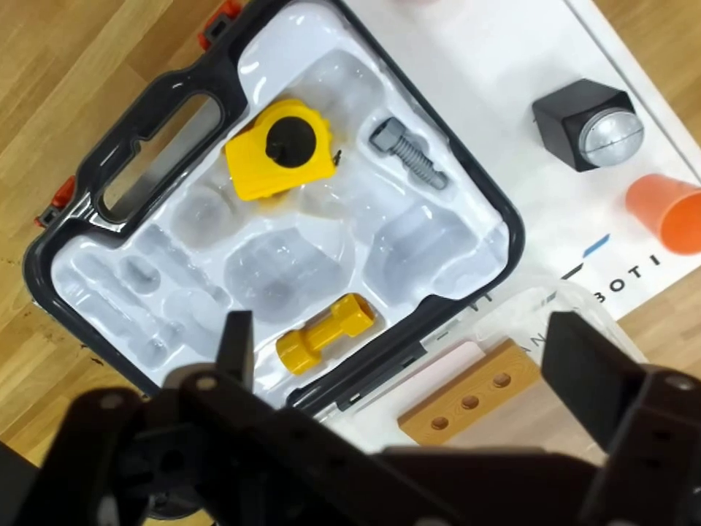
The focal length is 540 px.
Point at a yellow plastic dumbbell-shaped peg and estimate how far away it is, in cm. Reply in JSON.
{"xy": [324, 334], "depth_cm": 35.1}
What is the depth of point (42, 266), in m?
0.36
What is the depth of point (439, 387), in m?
0.41
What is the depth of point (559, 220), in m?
0.36
